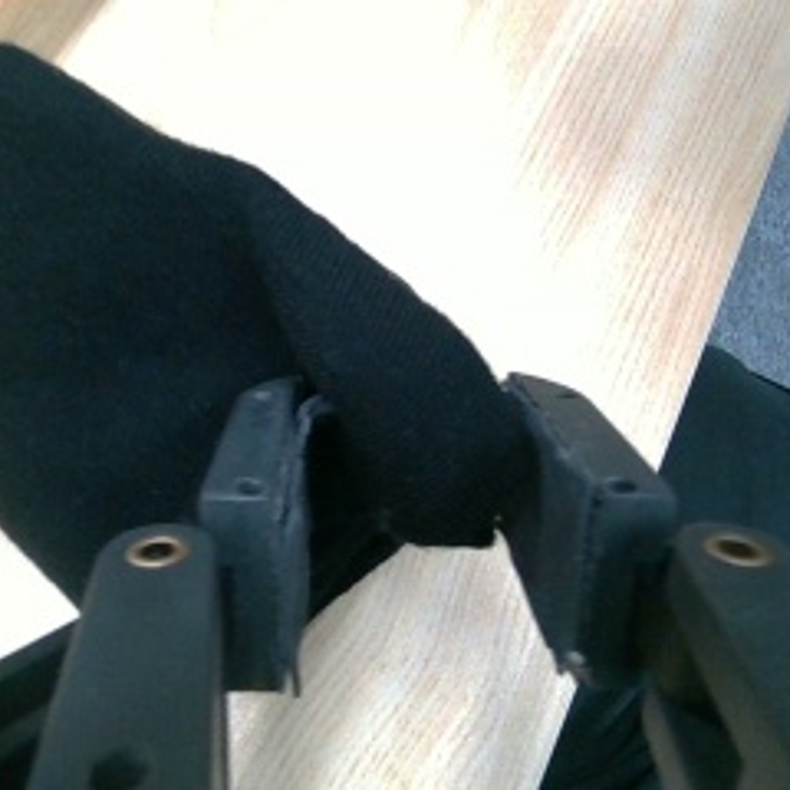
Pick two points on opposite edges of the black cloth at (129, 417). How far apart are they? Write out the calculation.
Actual span ≈ 5.9 cm
Edge pixels: (23, 549), (300, 206)
Apparent span = √((300 − 23)² + (549 − 206)²) = 441 px
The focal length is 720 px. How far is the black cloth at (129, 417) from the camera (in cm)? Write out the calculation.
Depth = focal length × actual span / apparent span = 720 × 5.9 / 441 = 9.6 cm
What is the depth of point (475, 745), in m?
0.129
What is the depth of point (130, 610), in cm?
6.0
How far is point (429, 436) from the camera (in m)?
0.086
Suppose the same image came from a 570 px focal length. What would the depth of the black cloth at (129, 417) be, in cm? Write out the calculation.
Depth = focal length × actual span / apparent span = 570 × 5.9 / 441 = 7.6 cm
